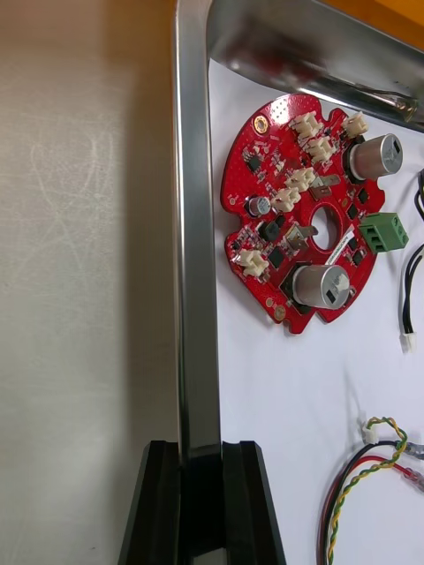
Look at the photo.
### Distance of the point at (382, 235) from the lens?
6.2 in

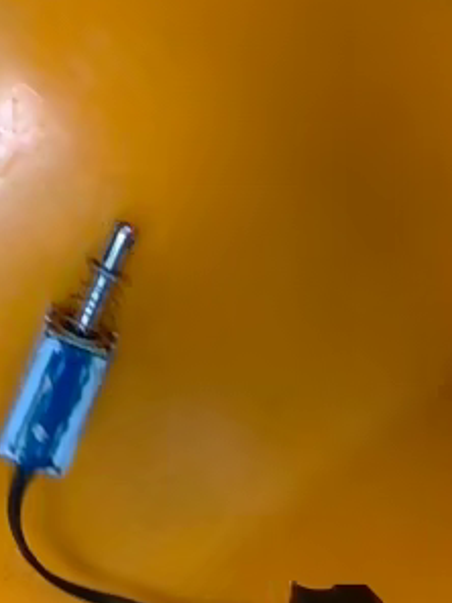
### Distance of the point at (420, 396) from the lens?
7.2 in

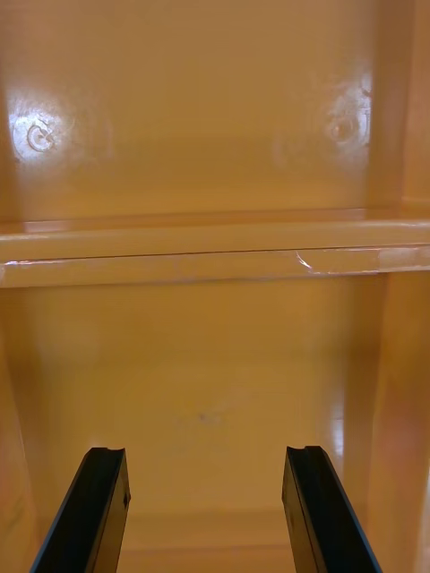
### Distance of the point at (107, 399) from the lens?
11.4 in

